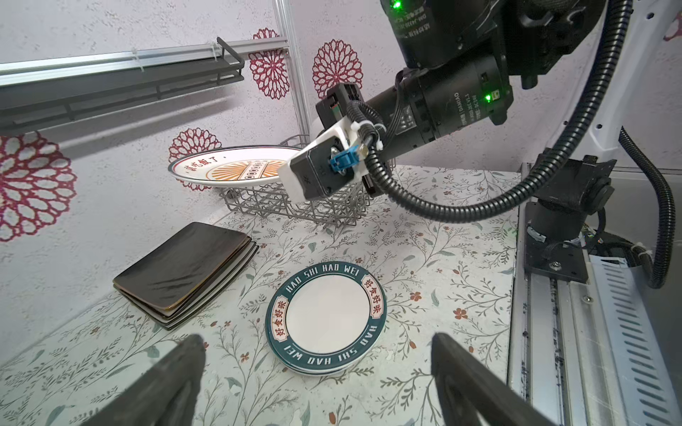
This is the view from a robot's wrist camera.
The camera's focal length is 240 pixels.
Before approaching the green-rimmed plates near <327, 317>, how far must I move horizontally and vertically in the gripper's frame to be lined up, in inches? 0.6 inches to the right, 8.6 inches down
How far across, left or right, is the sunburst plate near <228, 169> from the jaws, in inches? 4.5 inches to the left
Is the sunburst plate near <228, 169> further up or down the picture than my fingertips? up
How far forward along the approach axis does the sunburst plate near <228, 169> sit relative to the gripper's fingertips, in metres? roughly 0.238 metres
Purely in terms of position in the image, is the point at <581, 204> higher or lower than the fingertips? higher
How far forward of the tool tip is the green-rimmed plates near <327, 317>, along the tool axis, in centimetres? roughly 20.3 centimetres
